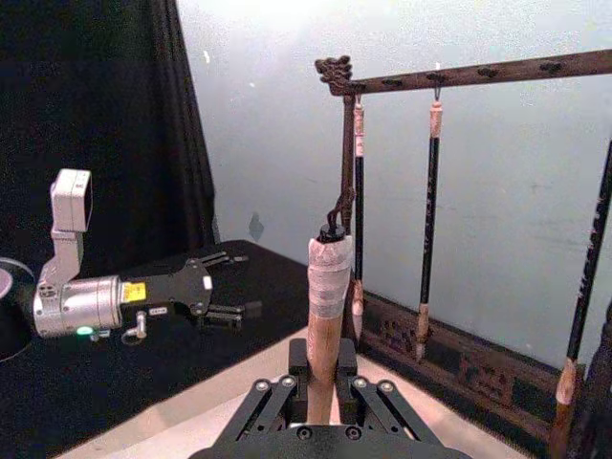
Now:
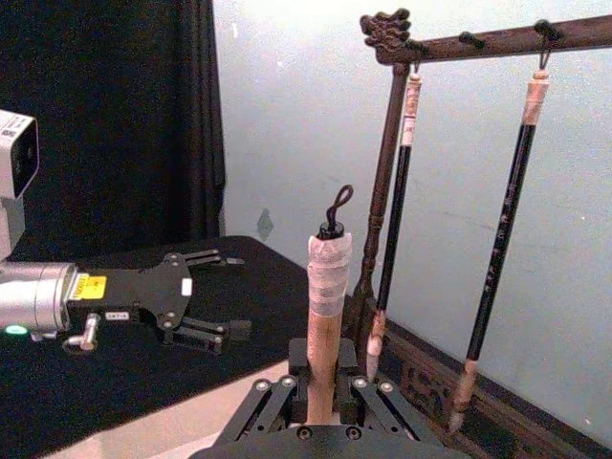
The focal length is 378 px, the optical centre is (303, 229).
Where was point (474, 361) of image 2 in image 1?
[425, 304]
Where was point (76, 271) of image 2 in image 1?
[120, 281]
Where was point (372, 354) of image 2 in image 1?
[356, 314]
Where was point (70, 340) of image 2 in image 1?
[128, 332]
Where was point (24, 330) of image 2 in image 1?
[90, 330]
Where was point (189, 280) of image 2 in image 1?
[208, 277]
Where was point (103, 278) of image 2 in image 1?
[143, 284]
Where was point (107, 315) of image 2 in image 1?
[150, 311]
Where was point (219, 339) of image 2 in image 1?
[239, 318]
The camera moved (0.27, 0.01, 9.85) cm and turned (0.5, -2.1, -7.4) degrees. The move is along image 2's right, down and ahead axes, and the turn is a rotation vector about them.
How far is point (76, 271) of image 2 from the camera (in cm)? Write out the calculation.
Same point in image 1: (120, 281)
Lens distortion: small
Corrected for the turn = (120, 281) rotated by (-0.5, 2.1, 7.4) degrees = (131, 261)
Parallax in x = 131 - 76 = 55 px
Pixels from centre = 131 - 303 = -172 px
Depth = (focal length × move right - pixels from centre × move ahead) / parallax = (378 × 0.27 - (-172) × 9.85) / 55 = (102.06 - (-1694.2)) / 55 = 1796.26 / 55 = 32.7 cm
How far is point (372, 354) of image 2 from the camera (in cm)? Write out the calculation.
Same point in image 1: (356, 314)
Lens distortion: small
Corrected for the turn = (356, 314) rotated by (-0.5, 2.1, 7.4) degrees = (359, 325)
Parallax in y = 325 - 354 = -29 px
Pixels from centre = 325 - 229 = 96 px
Depth = (focal length × move down - pixels from centre × move ahead) / parallax = (378 × 0.01 - 96 × 9.85) / (-29) = (3.78 - 945.6) / (-29) = -941.82 / (-29) = 32.5 cm
